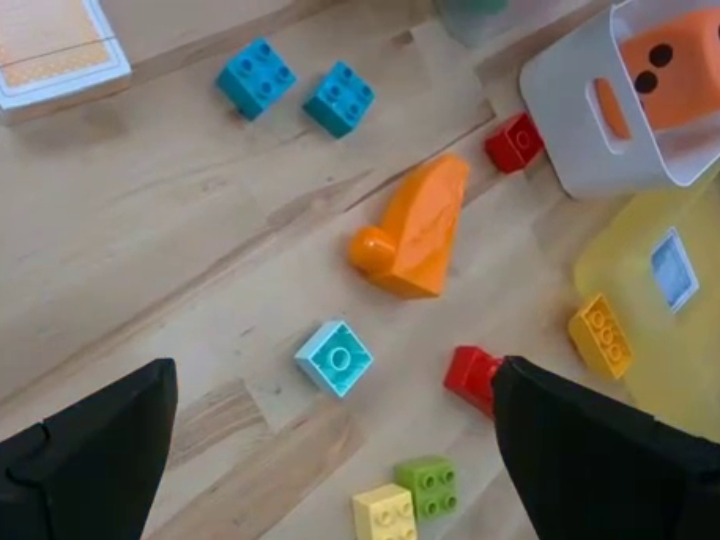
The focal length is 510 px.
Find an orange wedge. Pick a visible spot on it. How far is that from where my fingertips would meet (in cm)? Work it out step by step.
Where the fingertips would meet: at (333, 377), depth ≈ 11.0 cm
Orange wedge: at (418, 236), depth ≈ 31.3 cm
Forward = object depth − fingertip depth = 31.3 − 11.0 = 20.3 cm
Right of the fingertips ≈ 7.1 cm
Down from the fingertips ≈ -5.1 cm
Distance = √(forward² + right² + down²) = √(20.3² + 7.1² + (-5.1)²) = 22.1 cm
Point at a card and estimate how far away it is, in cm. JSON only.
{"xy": [37, 44], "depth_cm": 24.2}
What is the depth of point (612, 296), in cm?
39.6
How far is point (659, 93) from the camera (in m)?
0.407
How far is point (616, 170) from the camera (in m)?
0.372
